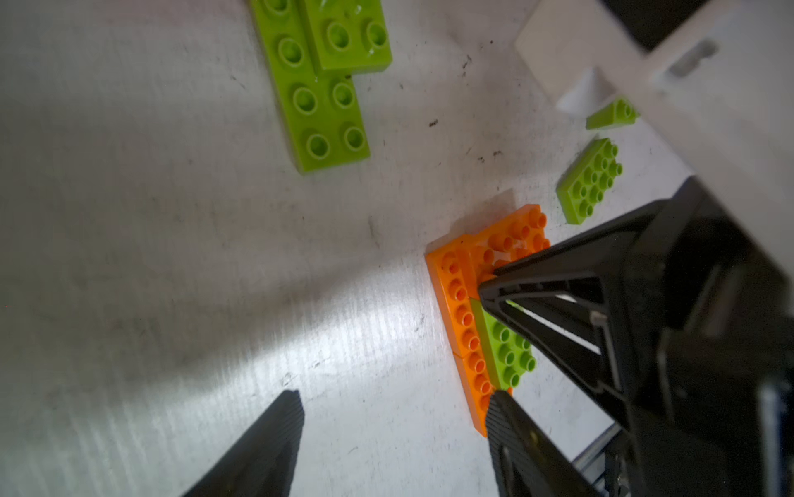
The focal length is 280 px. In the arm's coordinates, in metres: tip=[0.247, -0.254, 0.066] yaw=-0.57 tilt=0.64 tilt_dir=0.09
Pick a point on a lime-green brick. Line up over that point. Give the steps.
Lime-green brick: pixel (509, 352)
Going straight down, the gripper lands at: (342, 345)
Error right in the picture ≈ 0.103 m
Error up in the picture ≈ -0.020 m
Picture right, in the arm's axes = (cos(yaw), sin(yaw)) = (cos(-0.57), sin(-0.57)) = (0.842, -0.540)
Picture up, in the arm's axes = (-sin(yaw), cos(yaw)) = (0.540, 0.842)
Move = error right * picture right + error up * picture up = 0.103 * (0.842, -0.540) + (-0.020) * (0.540, 0.842) = (0.076, -0.072) m
New position = tip + move = (0.247, -0.254) + (0.076, -0.072) = (0.323, -0.326) m
Distance to move = sqrt(0.076^2 + (-0.072)^2) = 0.105 m
Lined up before moving (within 0.02 m)? 0.105 >= 0.02, so no
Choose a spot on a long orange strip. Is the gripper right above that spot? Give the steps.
Long orange strip: pixel (461, 310)
Going straight down, the gripper lands at: (342, 345)
Error right in the picture ≈ 0.068 m
Error up in the picture ≈ 0.010 m
Picture right, in the arm's axes = (cos(yaw), sin(yaw)) = (cos(-0.57), sin(-0.57)) = (0.842, -0.540)
Picture up, in the arm's axes = (-sin(yaw), cos(yaw)) = (0.540, 0.842)
Move = error right * picture right + error up * picture up = 0.068 * (0.842, -0.540) + 0.010 * (0.540, 0.842) = (0.063, -0.028) m
New position = tip + move = (0.247, -0.254) + (0.063, -0.028) = (0.310, -0.282) m
Distance to move = sqrt(0.063^2 + (-0.028)^2) = 0.069 m
Lined up (within 0.02 m)? 0.069 >= 0.02, so no
